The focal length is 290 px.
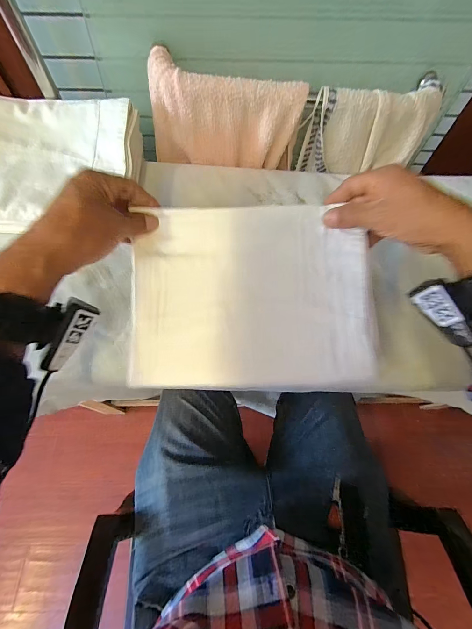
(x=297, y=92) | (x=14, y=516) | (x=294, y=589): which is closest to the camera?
(x=294, y=589)

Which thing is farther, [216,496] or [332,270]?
[216,496]

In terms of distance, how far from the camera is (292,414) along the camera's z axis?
588mm

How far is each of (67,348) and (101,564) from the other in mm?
330

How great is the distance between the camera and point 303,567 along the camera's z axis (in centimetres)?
30.1

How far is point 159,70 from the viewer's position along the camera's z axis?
422 millimetres

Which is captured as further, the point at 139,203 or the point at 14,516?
the point at 14,516

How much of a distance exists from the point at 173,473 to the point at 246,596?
0.808 feet

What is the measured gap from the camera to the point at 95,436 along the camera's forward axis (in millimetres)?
1016

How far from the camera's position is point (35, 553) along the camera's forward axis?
885 mm

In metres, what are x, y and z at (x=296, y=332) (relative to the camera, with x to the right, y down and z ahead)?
(0.068, 0.020, 0.325)

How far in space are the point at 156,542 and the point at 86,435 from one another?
703 millimetres

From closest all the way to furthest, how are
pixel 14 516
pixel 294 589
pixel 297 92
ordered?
pixel 294 589 → pixel 297 92 → pixel 14 516

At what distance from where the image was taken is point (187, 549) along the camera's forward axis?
0.42m

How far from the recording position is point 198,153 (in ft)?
1.73

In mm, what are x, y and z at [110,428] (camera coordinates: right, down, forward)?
(-447, 404, 1033)

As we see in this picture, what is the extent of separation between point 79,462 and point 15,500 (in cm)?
18.5

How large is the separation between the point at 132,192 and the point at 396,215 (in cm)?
27.0

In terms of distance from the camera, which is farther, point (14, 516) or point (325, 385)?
point (14, 516)

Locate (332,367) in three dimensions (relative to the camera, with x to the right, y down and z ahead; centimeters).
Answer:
(10.4, 5.7, 31.5)

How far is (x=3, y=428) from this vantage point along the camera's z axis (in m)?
0.23

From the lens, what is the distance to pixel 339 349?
12.34 inches

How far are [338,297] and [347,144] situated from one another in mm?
334
